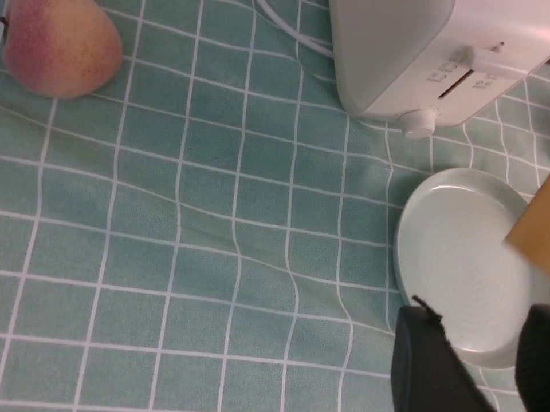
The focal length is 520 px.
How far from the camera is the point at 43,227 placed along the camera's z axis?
0.353 metres

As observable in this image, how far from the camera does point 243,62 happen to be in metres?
0.469

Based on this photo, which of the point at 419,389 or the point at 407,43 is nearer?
the point at 419,389

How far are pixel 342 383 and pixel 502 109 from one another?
35.7cm

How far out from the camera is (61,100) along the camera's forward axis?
1.268ft

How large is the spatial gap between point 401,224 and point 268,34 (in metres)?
0.213

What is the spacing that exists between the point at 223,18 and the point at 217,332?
278 mm

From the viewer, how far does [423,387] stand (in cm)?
8.6

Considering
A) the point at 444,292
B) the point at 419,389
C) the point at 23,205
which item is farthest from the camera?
the point at 444,292

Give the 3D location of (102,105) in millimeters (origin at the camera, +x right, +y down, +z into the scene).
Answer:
(-132, -77, 400)

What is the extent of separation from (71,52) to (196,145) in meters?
0.117

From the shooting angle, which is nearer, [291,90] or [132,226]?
[132,226]

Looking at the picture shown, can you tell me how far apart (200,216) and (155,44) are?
5.96 inches

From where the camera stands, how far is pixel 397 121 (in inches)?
18.46

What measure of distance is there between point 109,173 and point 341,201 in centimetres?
20.2

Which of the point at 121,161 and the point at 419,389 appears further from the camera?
the point at 121,161

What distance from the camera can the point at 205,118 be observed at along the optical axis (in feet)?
1.432

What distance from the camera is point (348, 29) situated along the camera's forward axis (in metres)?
0.449

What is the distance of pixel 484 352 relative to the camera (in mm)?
452

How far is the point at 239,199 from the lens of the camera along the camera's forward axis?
0.429 metres

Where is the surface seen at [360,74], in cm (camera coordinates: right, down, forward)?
(7.0, -10.9, 42.9)

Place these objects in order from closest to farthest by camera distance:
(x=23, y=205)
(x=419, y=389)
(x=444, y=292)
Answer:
(x=419, y=389) < (x=23, y=205) < (x=444, y=292)

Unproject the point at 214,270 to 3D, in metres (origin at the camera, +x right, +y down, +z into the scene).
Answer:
(-0.046, 0.049, 0.392)
